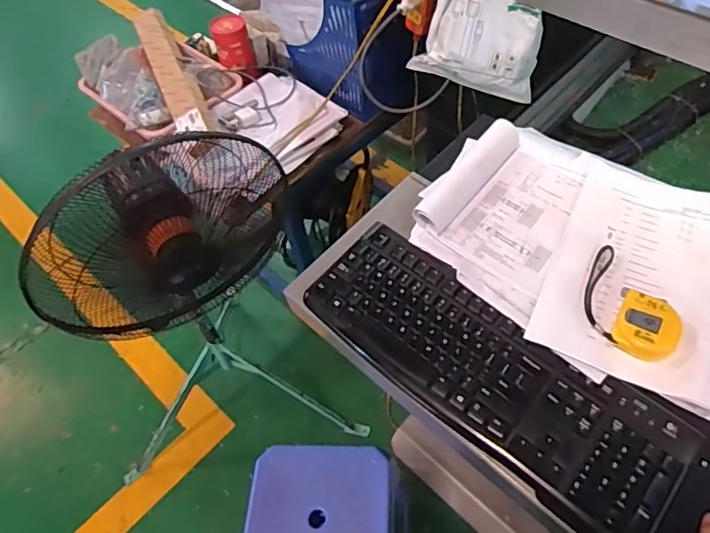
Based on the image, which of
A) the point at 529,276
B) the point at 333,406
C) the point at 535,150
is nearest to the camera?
the point at 529,276

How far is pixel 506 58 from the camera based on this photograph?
0.947 meters

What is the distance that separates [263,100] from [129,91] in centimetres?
32.6

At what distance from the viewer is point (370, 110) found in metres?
1.370

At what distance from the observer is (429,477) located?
154.3 cm

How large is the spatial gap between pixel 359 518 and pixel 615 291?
684 mm

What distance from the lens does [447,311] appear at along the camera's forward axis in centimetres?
67.4

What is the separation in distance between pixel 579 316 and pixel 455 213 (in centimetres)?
20.4

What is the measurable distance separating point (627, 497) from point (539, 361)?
15.2cm

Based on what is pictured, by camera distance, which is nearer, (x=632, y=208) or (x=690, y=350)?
(x=690, y=350)

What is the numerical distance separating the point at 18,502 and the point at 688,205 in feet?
6.897

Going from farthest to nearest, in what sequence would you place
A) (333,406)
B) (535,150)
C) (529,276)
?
(333,406), (535,150), (529,276)

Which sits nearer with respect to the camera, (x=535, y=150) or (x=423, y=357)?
(x=423, y=357)

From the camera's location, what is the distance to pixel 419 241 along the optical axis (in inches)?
28.85

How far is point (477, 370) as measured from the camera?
63.1cm

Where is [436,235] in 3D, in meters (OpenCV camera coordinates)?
(0.108, -0.042, 0.724)

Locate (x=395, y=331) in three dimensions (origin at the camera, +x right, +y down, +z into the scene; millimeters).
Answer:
(51, 76, 676)

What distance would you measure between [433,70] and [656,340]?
641 millimetres

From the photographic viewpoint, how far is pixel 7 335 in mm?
2172

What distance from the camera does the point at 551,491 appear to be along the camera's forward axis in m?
0.565

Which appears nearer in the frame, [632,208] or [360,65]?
[632,208]

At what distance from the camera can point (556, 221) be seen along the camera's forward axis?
724 mm

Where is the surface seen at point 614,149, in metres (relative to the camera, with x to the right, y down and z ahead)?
(1.080, -0.488, 2.204)
